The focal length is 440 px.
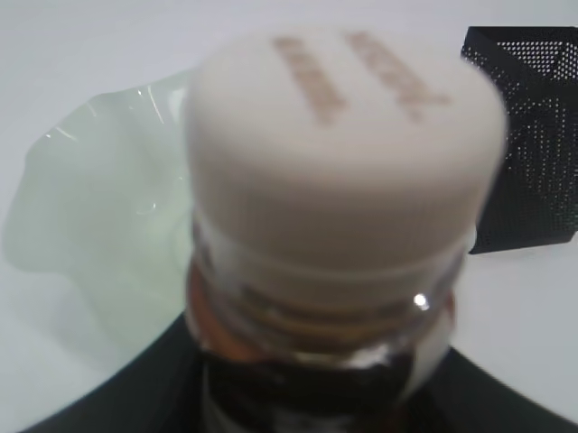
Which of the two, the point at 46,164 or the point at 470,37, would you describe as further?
the point at 470,37

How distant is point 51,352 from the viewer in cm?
19.8

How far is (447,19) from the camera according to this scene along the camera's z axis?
0.60 m

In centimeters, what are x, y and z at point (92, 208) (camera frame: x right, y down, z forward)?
(-10.0, 0.4, 22.7)

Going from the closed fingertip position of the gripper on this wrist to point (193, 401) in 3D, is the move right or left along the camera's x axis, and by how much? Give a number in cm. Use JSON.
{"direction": "left", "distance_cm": 2.0}

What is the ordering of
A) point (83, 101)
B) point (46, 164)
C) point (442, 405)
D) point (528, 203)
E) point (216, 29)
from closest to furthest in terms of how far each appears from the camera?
point (442, 405) → point (46, 164) → point (528, 203) → point (83, 101) → point (216, 29)

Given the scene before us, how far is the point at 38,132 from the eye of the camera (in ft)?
1.09

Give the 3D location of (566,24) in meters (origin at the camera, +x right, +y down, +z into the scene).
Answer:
(0.381, -0.244, 0.616)

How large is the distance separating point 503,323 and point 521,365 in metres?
0.02

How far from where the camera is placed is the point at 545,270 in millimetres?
258

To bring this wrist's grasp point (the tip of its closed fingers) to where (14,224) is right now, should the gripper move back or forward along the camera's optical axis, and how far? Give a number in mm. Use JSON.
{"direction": "forward", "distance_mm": 63}

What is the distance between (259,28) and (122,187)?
0.34m

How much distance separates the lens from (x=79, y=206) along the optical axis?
0.719 feet

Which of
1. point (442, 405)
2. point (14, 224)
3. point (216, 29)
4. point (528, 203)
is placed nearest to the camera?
point (442, 405)

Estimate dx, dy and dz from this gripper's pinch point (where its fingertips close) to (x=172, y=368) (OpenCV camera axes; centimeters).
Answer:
(-2.3, -0.2, -4.1)

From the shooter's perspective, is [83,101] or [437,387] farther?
[83,101]

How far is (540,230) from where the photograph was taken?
263 millimetres

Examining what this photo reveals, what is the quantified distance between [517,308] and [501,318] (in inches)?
0.51

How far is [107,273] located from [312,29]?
0.42 meters

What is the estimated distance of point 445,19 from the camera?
1.968 ft

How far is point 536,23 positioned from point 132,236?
0.61 meters

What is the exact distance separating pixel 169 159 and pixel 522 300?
0.730 ft

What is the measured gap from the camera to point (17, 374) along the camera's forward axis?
0.622 feet

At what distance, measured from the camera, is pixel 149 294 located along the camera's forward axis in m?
0.22

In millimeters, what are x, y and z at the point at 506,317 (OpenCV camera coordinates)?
(111, 59, 230)

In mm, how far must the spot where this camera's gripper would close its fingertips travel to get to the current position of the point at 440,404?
56
